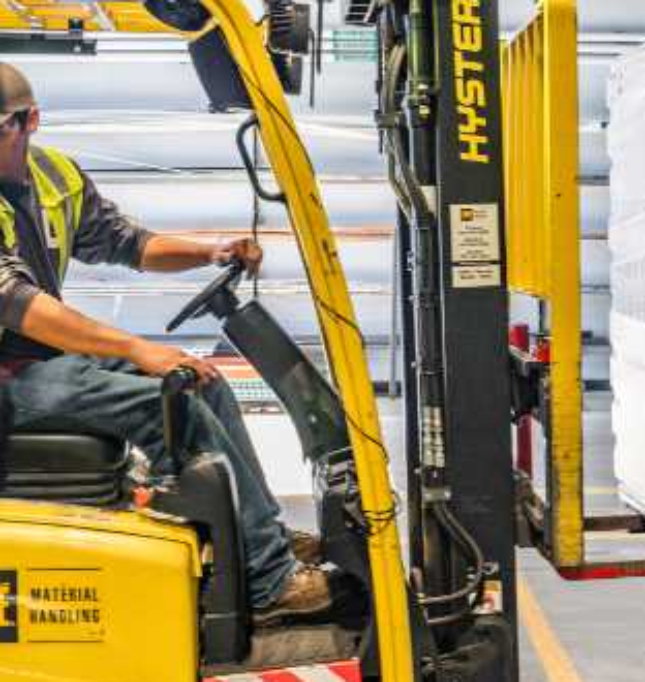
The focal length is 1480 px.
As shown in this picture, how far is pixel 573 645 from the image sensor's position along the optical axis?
683 centimetres

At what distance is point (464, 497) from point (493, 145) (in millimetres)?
954

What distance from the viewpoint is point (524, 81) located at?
4.36 meters

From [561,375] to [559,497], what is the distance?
339mm

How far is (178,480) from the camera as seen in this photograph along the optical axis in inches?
149

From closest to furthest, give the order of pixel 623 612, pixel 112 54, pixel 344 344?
pixel 344 344 < pixel 623 612 < pixel 112 54

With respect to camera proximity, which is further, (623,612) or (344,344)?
(623,612)

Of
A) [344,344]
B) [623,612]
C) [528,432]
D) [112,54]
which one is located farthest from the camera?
[112,54]

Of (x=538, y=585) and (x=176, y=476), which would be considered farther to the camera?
(x=538, y=585)

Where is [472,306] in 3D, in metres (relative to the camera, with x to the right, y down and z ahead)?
(0.40, -0.09, 3.96)

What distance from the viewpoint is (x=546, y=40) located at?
13.0 feet

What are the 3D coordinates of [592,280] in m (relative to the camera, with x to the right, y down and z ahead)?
(2.64, -0.60, 14.36)

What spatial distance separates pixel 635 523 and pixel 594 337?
10.2 metres

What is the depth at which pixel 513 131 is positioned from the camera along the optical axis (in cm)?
449

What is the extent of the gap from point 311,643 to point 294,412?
621mm

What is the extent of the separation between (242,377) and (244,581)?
656cm

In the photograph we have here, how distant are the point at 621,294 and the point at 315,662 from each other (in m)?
1.47

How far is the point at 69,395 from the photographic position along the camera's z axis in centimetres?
387

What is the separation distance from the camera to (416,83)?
153 inches

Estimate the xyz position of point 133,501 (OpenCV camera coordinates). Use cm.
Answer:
(-50, 42, 392)

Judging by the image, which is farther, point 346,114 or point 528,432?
point 346,114

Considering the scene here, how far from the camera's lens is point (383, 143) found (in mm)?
3967

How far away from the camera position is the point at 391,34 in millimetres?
3967
